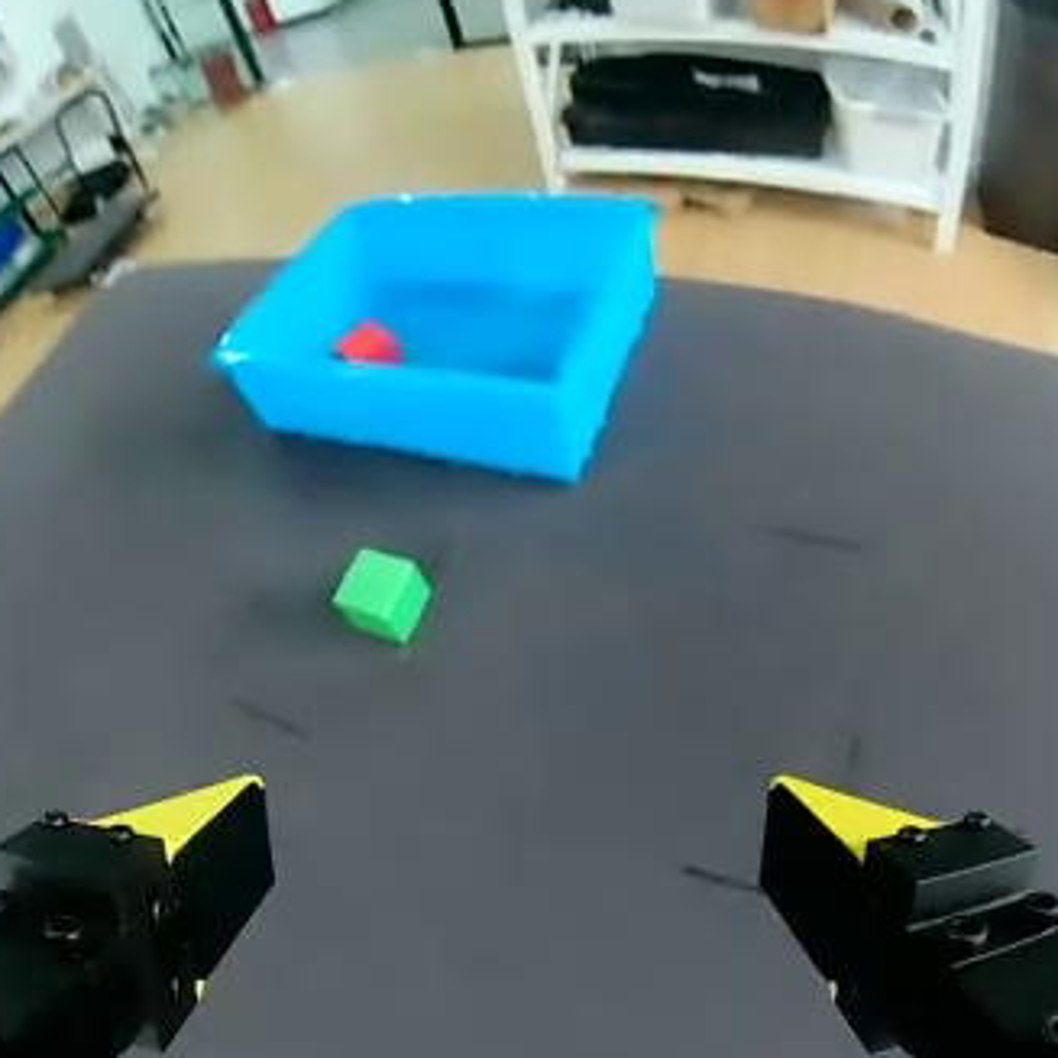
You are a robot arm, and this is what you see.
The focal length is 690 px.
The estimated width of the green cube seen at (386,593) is 41 mm.
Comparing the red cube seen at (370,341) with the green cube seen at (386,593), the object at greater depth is the red cube.
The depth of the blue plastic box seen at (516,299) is 440 mm.
